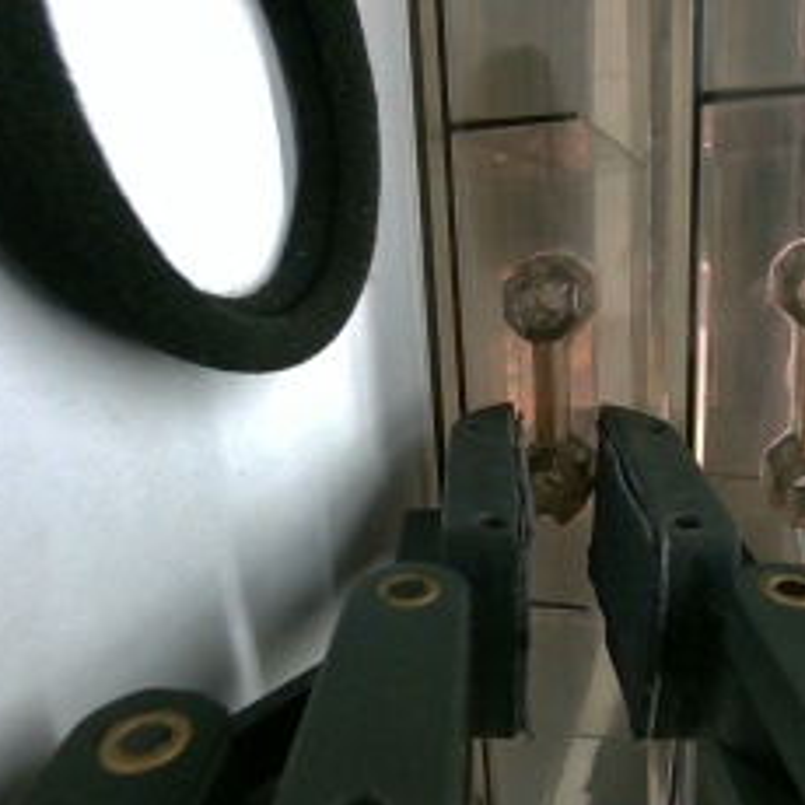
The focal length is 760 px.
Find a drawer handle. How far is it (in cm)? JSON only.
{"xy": [547, 372], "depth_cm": 9.3}
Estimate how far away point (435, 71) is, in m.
0.103
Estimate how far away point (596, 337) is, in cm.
9.3
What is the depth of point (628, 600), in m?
0.078
